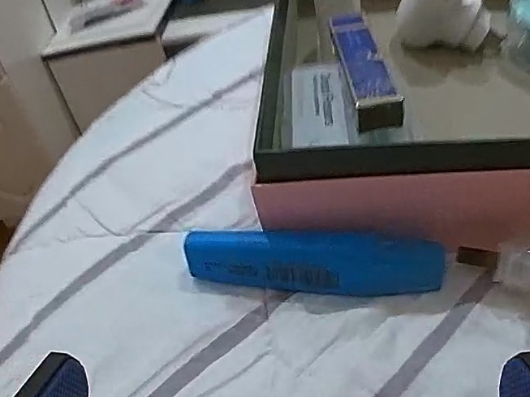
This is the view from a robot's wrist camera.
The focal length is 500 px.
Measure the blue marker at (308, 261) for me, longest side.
Around 10.3 centimeters.
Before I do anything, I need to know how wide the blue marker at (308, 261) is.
Around 2.4 centimeters.
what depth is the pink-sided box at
Around 16.6 centimeters.
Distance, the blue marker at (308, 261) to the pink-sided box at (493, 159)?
Around 7.8 centimeters.
